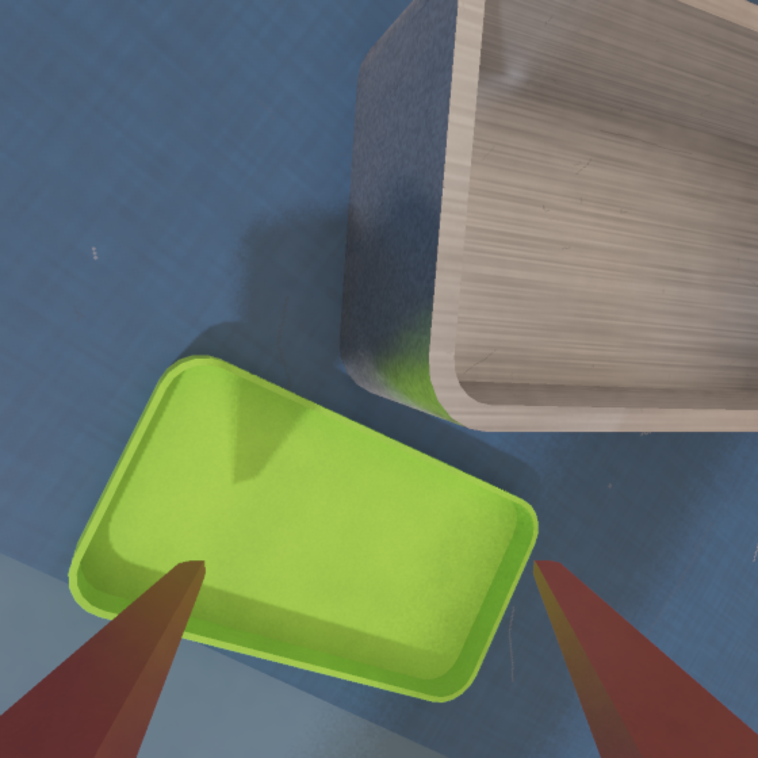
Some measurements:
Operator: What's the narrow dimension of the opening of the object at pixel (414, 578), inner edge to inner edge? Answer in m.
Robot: Around 0.061 m.
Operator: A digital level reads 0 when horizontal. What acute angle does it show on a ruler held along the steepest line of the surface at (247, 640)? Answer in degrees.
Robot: Around 89°.
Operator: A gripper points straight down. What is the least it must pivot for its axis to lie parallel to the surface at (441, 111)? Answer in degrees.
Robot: Around 0°.
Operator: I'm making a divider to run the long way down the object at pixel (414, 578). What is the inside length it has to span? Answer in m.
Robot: Around 0.115 m.
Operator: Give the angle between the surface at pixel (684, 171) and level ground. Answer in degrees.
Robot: Around 0°.
